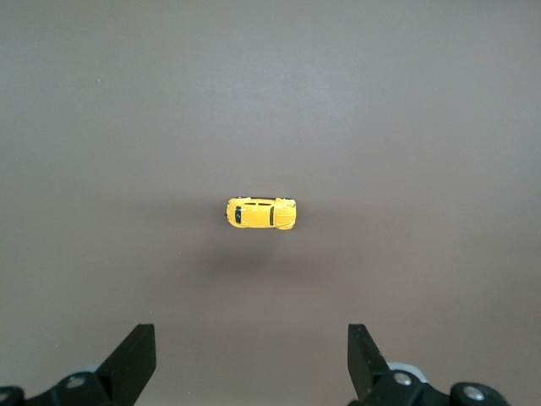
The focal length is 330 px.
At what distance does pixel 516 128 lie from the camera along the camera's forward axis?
19.01 inches

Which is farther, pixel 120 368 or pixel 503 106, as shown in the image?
pixel 503 106

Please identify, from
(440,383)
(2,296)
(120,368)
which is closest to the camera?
(120,368)

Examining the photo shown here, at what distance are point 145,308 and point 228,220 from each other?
222mm

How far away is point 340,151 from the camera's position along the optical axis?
49.1cm

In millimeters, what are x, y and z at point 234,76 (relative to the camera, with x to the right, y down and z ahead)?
(-55, -185, 466)

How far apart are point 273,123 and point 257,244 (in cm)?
18.7

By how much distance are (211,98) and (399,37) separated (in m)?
0.278

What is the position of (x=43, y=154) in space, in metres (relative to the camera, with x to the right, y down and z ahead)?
(-0.347, -0.079, 0.490)

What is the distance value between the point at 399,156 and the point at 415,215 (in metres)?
0.098

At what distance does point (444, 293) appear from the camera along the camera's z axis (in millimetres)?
539

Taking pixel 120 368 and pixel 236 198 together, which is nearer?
pixel 120 368

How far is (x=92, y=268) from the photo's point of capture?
20.89 inches

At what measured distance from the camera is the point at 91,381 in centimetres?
10.5

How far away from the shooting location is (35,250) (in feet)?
1.718

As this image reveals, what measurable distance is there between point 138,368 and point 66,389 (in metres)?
0.037

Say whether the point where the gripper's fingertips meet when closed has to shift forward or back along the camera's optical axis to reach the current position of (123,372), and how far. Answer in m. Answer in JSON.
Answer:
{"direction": "back", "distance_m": 0.044}

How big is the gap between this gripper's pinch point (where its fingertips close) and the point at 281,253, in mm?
363

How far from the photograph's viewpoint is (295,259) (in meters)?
0.528

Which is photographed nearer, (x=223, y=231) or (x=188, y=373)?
(x=223, y=231)

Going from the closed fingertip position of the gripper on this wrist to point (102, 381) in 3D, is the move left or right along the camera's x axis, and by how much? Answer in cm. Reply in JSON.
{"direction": "left", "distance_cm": 4.9}

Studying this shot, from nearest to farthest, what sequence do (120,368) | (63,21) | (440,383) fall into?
(120,368)
(63,21)
(440,383)

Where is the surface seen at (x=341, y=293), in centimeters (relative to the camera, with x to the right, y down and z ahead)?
(11.2, 14.4, 53.8)

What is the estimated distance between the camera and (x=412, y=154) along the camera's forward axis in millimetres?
491

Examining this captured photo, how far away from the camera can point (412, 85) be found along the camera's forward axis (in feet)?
1.538

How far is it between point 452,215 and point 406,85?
8.37 inches

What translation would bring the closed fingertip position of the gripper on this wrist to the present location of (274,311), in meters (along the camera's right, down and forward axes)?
(0.012, 0.113, 0.381)
